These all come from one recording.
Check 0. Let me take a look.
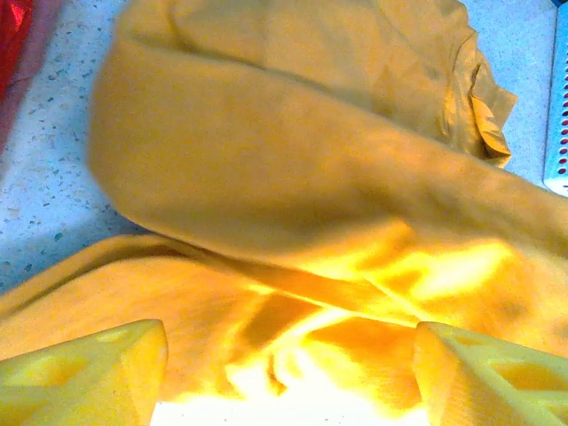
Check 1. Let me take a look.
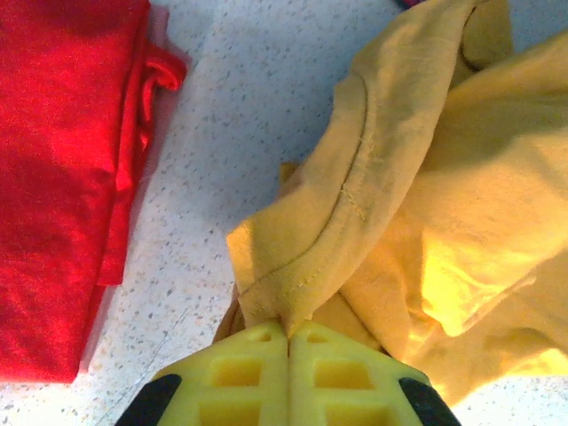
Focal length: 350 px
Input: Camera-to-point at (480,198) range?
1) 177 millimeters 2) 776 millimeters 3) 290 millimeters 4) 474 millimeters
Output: 1) 177 millimeters
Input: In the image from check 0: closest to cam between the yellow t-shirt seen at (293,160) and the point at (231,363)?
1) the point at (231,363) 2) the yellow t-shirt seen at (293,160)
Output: 2) the yellow t-shirt seen at (293,160)
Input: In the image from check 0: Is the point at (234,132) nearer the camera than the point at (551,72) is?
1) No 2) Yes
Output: 2) Yes
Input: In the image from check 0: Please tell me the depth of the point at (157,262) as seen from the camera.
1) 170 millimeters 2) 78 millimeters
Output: 1) 170 millimeters
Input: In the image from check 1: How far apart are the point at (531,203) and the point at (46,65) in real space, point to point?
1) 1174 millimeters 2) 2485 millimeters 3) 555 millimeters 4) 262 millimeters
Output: 4) 262 millimeters
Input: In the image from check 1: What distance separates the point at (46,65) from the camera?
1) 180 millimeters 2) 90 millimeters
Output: 1) 180 millimeters
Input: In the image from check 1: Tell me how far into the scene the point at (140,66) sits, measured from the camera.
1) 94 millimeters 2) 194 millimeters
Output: 2) 194 millimeters
